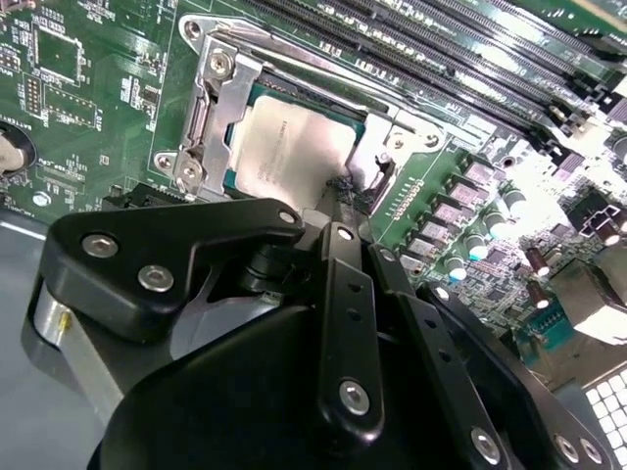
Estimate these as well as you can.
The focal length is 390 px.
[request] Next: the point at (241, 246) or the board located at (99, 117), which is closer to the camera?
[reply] point at (241, 246)
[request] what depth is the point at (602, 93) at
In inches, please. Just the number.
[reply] 4.6
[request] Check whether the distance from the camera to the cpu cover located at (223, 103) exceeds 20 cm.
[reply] no
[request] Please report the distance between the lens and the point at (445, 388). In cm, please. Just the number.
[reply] 7.3
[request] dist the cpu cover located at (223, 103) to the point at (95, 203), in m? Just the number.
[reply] 0.089
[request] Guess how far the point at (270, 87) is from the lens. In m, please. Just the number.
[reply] 0.136
